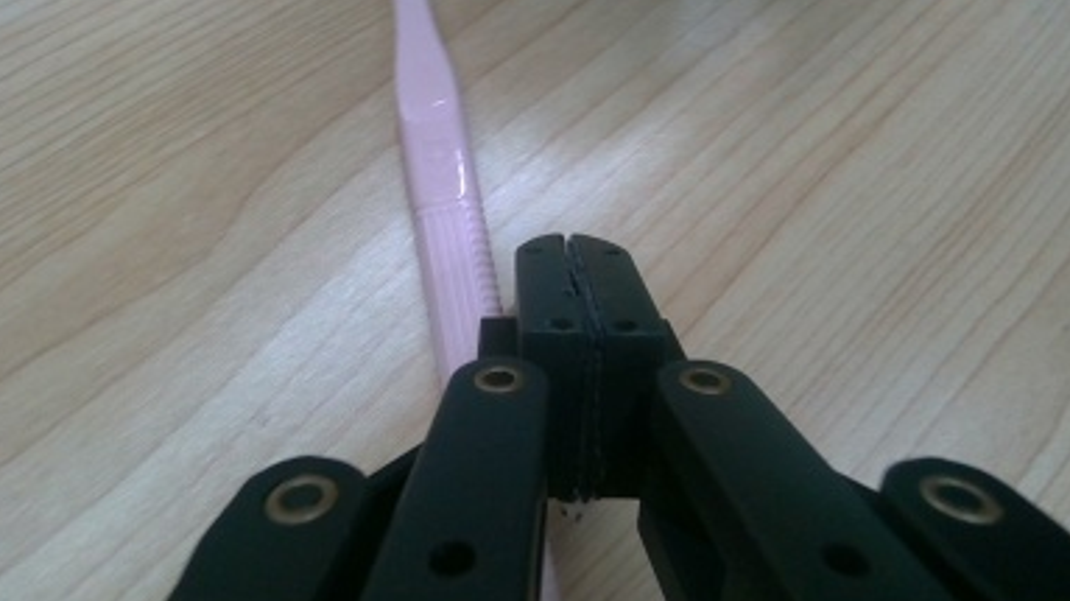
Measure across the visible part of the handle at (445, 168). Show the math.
True size ≈ 1.3 cm
Edge pixels: (406, 176), (472, 164)
Apparent size = sqrt((472 - 406)^2 + (176 - 164)^2) = 67 px
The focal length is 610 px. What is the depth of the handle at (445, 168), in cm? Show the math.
Distance = focal length * true size / apparent size = 610 * 1.3 / 67 = 11.8 cm
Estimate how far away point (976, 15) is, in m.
0.147
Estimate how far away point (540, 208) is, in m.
0.119
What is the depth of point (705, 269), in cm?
12.1
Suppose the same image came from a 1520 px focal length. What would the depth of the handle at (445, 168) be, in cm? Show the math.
Distance = focal length * true size / apparent size = 1520 * 1.3 / 67 = 29.5 cm
